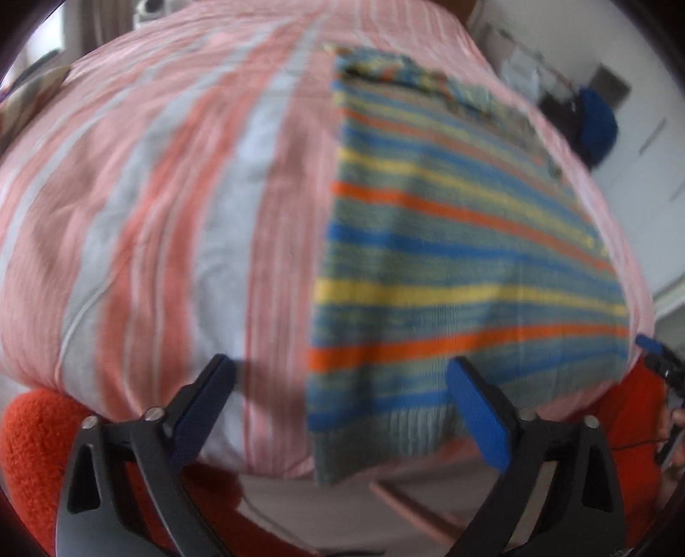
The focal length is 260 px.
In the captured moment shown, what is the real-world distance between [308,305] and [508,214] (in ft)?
0.496

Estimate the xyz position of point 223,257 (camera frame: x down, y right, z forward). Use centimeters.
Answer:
(-1.0, -4.6, 9.6)

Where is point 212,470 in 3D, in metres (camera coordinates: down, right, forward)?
(0.079, -0.055, 0.081)

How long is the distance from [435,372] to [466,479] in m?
0.832

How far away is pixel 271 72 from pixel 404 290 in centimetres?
20.5

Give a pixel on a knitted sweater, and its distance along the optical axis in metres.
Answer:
(450, 257), 0.125 metres

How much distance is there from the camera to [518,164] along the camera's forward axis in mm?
195

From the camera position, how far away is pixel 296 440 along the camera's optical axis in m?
0.088

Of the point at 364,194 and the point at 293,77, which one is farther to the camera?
the point at 293,77

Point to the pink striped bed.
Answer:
(150, 214)

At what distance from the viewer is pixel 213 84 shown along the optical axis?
13.9 centimetres

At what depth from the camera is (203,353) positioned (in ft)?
0.295

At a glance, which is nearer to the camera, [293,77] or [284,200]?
[284,200]

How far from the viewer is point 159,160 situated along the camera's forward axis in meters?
0.104

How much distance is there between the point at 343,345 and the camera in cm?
9.7

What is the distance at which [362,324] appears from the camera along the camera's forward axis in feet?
0.333

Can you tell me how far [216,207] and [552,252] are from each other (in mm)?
222

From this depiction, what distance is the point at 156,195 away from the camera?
9.9cm

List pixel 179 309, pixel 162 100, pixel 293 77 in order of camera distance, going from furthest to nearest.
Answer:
pixel 293 77
pixel 162 100
pixel 179 309
